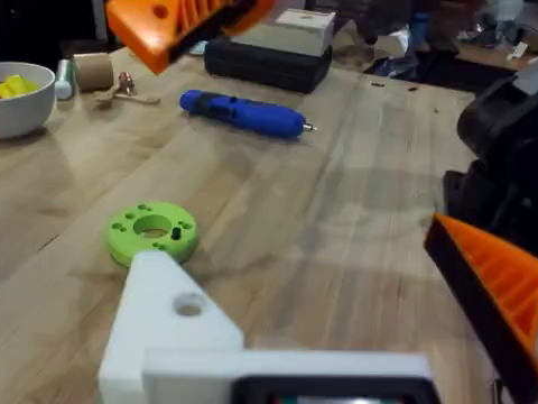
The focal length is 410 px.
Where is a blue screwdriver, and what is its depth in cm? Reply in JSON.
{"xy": [243, 112], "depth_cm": 61.9}
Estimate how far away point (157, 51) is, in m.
0.20
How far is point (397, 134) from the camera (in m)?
0.67
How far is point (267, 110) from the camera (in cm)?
60.8
